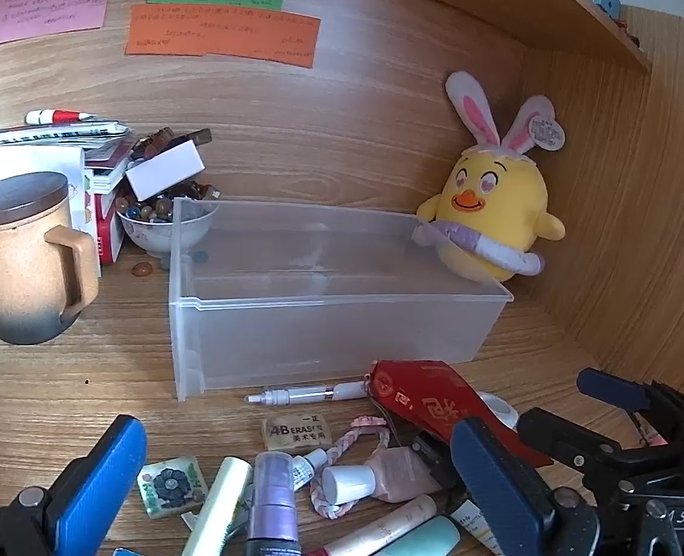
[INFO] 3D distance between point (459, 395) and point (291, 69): 37 centimeters
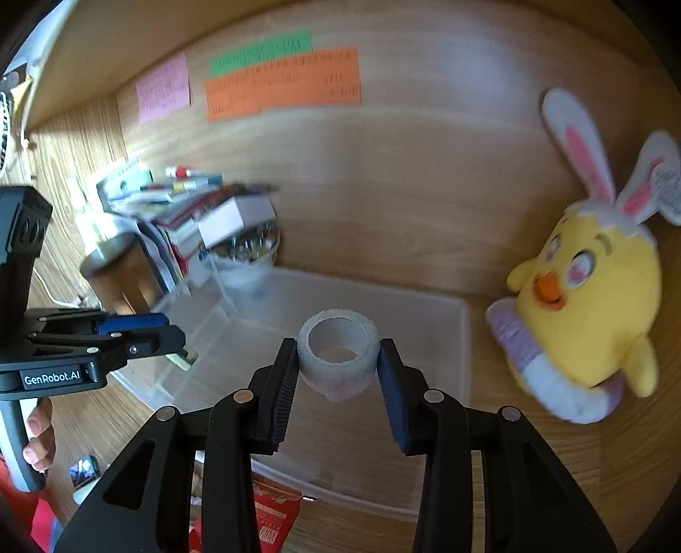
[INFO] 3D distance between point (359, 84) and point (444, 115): 9 centimeters
